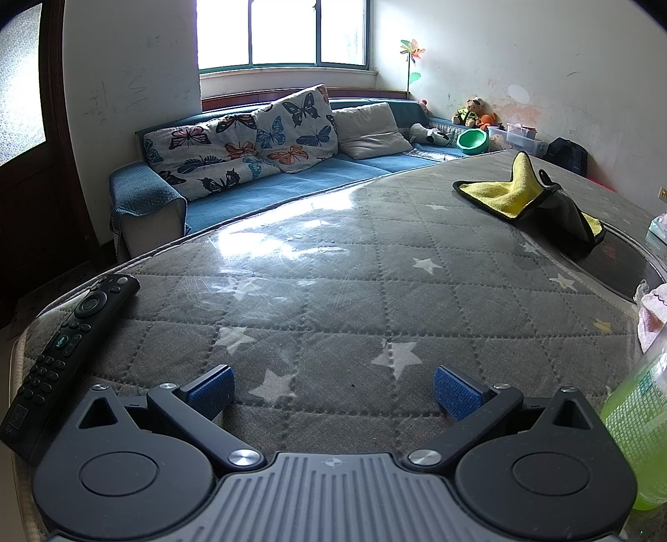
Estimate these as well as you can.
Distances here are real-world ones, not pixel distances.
- Tell me how far it is between pixel 289,183 and pixel 487,253. Use a full sentence.
- The vector from pixel 289,183 to pixel 487,253 has a length of 47.8 inches.
- Of the two, pixel 233,50 and pixel 487,253, which one is farther back? Use a full sentence.
- Given pixel 233,50 and pixel 487,253, the farther one from the lens is pixel 233,50.
- the depth at pixel 573,277? Use a full sentence.
- In camera coordinates, pixel 573,277 has a depth of 10.0 inches.
